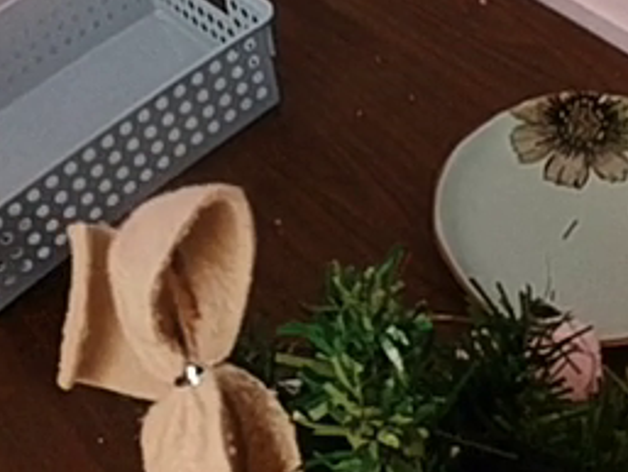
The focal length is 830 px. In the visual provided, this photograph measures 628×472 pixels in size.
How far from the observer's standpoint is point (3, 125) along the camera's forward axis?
2.180 feet

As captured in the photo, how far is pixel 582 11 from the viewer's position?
64.6 centimetres

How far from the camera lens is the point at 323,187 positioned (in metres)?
0.564

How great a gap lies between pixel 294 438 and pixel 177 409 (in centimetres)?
3.1

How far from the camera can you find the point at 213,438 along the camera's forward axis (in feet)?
0.525

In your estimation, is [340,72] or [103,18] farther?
[103,18]

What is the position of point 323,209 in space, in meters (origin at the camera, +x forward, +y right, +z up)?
(0.553, 0.007, 0.018)

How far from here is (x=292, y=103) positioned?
2.037 feet

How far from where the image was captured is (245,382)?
0.569 ft

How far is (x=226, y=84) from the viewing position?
57.4 centimetres

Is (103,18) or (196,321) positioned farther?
(103,18)

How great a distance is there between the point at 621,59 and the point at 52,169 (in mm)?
417

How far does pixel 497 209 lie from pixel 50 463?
31.9 centimetres

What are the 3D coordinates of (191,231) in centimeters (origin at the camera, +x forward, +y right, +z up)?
(17.6, -2.6, 0.1)

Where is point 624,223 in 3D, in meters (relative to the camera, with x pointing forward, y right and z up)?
(0.487, 0.191, 0.007)

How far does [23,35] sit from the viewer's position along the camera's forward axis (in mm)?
655

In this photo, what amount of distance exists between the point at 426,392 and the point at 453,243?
0.344m

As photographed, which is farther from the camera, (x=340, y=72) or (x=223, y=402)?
(x=340, y=72)

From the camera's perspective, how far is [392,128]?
587 mm

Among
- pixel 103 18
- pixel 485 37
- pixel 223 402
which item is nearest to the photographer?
pixel 223 402

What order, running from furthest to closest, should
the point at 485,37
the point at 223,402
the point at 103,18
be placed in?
the point at 103,18 → the point at 485,37 → the point at 223,402

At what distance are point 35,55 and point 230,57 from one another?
0.711 ft

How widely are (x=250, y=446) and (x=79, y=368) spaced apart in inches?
2.48
